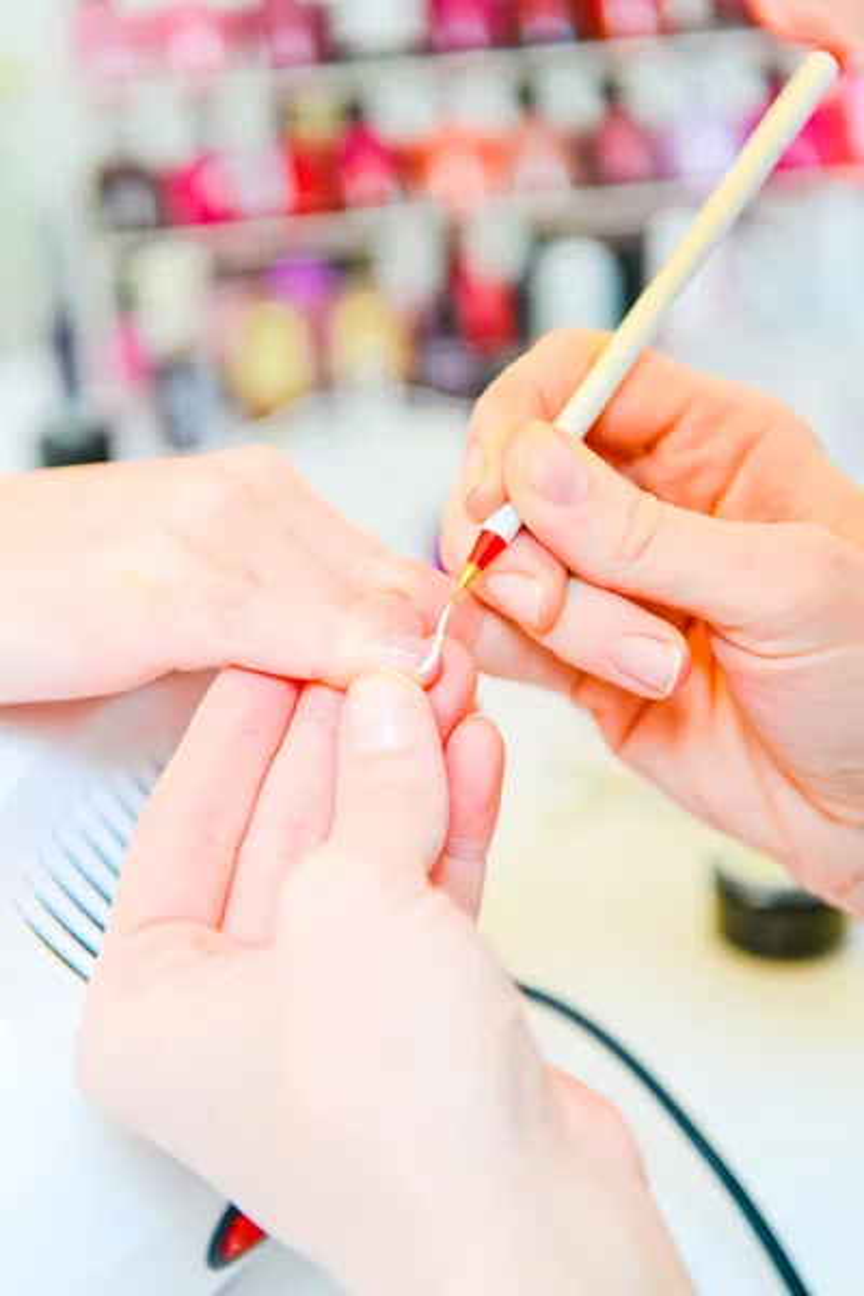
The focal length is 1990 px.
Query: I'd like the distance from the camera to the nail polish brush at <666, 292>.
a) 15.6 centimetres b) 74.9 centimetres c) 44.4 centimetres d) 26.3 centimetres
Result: c
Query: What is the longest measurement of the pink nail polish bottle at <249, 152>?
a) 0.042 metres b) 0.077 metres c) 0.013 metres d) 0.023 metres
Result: b
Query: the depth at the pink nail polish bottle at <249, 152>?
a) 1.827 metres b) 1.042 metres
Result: b
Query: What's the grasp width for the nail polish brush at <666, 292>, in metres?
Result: 0.006 metres
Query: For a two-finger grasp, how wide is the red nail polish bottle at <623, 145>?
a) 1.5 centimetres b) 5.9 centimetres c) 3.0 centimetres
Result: c
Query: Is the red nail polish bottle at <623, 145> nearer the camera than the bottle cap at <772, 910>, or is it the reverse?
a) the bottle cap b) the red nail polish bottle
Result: a
